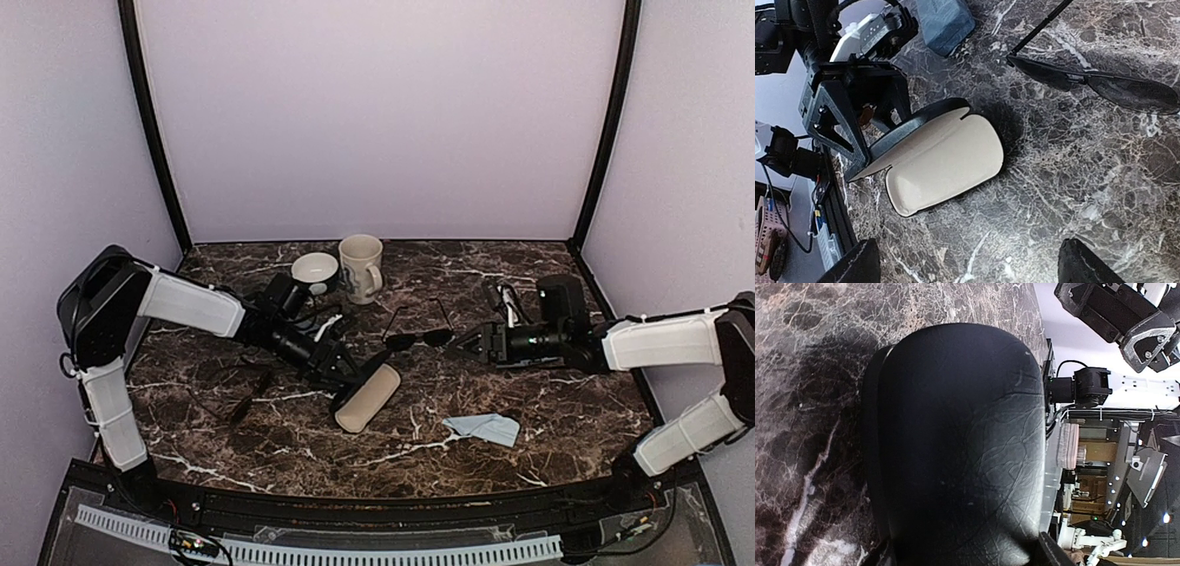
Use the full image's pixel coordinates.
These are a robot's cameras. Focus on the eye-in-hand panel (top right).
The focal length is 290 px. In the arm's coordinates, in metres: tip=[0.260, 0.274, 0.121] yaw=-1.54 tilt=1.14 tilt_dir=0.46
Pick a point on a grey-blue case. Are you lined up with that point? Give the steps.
Grey-blue case: at (944, 12)
Going straight down, the gripper lands at: (1084, 250)
Error right in the image: about -0.112 m
Error up in the image: about 0.285 m
Image right, in the arm's axes = (cos(yaw), sin(yaw)) = (cos(-1.54), sin(-1.54)) = (0.031, -1.000)
Image up, in the arm's axes = (-sin(yaw), cos(yaw)) = (1.000, 0.031)
Move = error right * image right + error up * image up = -0.112 * (0.031, -1.000) + 0.285 * (1.000, 0.031) = (0.282, 0.121) m
Goal = tip + move = (0.260, 0.274) + (0.282, 0.121) = (0.542, 0.395) m
Distance to move = sqrt(0.282^2 + 0.121^2) = 0.307 m
Lined up (within 0.02 m)? 0.307 >= 0.02, so no
